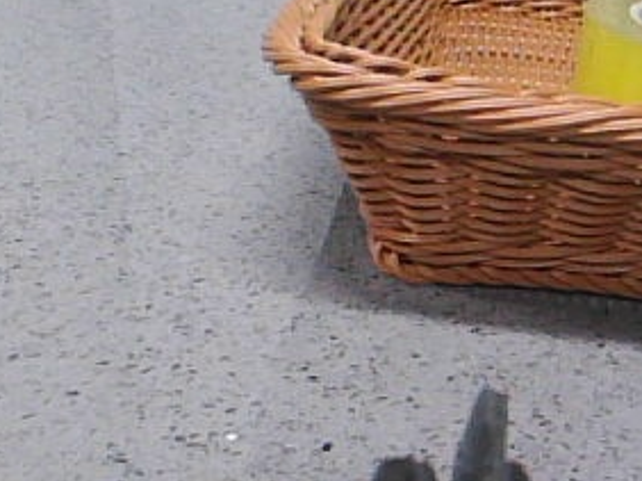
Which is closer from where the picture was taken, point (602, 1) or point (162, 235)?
point (162, 235)

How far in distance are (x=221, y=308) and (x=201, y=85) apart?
0.183 metres

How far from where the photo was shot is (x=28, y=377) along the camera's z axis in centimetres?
26.7

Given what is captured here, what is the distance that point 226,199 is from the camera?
0.363 m

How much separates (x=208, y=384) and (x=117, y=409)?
22 millimetres

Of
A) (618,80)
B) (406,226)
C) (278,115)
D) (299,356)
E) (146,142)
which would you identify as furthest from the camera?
(278,115)

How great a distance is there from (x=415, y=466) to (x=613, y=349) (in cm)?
19.2

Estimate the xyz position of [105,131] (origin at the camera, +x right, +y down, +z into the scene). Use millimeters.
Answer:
(-75, -38, 412)

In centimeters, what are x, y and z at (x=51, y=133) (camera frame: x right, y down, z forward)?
(-9.2, -3.7, 40.6)

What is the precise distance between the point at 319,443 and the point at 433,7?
0.330 meters

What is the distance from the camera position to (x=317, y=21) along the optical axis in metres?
0.308

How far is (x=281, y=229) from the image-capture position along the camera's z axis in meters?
0.346

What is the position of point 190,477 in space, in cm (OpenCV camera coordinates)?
(-2.7, 4.9, 23.5)

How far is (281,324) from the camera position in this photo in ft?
0.964

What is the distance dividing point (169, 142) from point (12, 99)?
0.228 ft

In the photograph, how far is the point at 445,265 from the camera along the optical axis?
310 millimetres

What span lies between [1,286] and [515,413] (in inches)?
5.48

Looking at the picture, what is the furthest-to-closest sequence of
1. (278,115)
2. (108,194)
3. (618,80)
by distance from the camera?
(278,115)
(108,194)
(618,80)

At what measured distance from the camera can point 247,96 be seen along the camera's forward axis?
0.455m

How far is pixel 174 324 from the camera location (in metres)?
0.291

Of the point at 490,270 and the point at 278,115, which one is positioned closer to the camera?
the point at 490,270

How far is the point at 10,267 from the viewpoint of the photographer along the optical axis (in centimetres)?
31.5

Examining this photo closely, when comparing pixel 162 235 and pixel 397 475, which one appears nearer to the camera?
pixel 397 475
